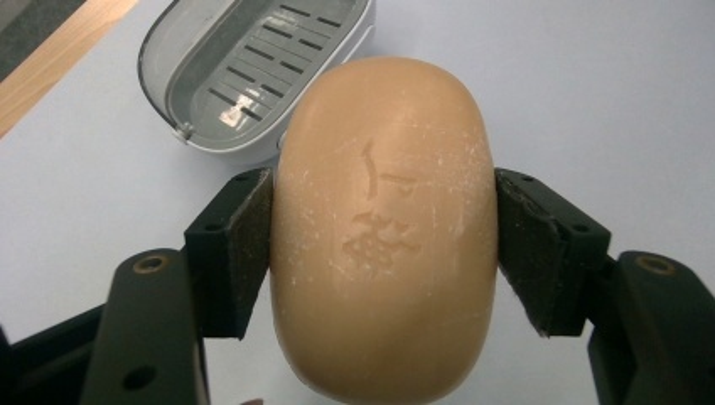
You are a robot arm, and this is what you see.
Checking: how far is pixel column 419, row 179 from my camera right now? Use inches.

3.1 inches

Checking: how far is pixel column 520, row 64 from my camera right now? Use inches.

8.6 inches

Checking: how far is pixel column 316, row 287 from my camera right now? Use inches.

3.0 inches

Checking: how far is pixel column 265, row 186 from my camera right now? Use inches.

3.5 inches

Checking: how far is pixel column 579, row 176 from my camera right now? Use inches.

7.9 inches

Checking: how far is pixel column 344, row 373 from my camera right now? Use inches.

3.0 inches

